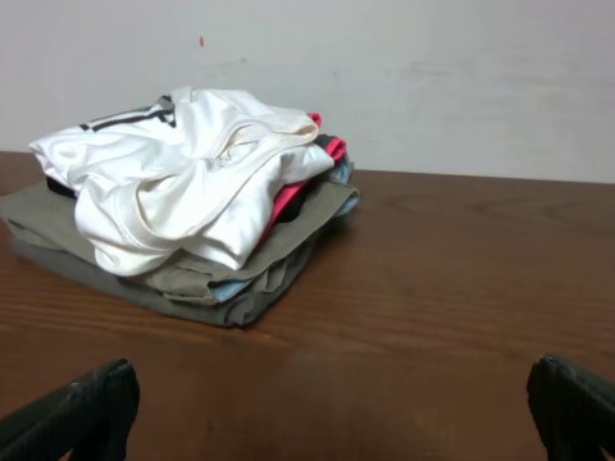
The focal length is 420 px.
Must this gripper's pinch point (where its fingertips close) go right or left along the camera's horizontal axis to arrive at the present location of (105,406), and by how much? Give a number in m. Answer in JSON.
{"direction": "left", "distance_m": 0.045}

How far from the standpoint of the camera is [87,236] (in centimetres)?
30.6

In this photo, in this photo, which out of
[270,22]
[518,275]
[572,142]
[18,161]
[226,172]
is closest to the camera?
[226,172]

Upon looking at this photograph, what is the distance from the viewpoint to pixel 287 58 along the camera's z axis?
21.14 inches

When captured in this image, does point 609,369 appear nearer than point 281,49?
Yes

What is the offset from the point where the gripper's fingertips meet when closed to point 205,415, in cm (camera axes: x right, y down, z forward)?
(-7.0, 8.4, 17.4)

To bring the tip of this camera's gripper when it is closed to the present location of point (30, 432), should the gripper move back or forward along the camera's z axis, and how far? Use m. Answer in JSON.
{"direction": "back", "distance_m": 0.030}

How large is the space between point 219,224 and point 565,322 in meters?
0.298

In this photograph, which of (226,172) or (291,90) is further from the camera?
(291,90)

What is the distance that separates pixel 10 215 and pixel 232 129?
0.688 ft

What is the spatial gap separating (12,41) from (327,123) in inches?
16.67

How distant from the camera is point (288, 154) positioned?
0.342 meters

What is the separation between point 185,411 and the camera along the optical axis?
0.893 feet

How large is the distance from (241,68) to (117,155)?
0.846 feet

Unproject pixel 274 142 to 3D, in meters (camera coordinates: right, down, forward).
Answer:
(-0.026, -0.073, 0.349)

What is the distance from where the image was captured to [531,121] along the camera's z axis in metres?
0.544

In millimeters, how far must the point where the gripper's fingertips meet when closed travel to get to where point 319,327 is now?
246

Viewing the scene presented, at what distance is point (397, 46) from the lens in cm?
51.5

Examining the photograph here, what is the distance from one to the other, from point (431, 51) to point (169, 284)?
42.2cm

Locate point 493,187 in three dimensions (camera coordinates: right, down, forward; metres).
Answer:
(0.261, -0.060, 0.565)

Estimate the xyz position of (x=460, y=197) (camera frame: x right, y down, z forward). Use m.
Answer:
(0.202, -0.043, 0.537)

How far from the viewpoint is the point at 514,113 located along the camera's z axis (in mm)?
541

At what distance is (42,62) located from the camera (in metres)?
0.574

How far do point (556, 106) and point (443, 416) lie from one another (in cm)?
46.0

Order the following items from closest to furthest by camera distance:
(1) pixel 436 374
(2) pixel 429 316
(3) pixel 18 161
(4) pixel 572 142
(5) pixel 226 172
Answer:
(1) pixel 436 374
(5) pixel 226 172
(2) pixel 429 316
(4) pixel 572 142
(3) pixel 18 161

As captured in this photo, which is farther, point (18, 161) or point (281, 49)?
point (18, 161)

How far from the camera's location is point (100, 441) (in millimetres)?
85
